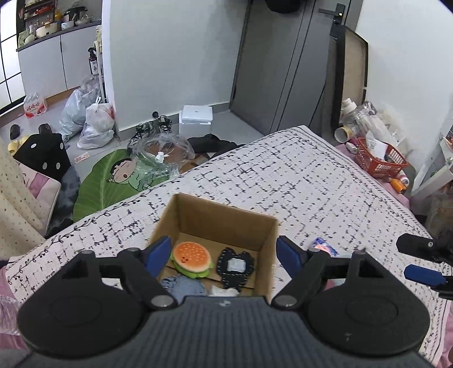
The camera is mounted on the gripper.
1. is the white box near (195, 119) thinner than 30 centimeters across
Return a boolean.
true
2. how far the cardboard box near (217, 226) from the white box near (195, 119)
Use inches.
40.5 inches
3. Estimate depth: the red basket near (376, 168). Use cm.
52.7 centimeters
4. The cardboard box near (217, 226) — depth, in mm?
321 millimeters
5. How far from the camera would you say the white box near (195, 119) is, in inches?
47.9 inches
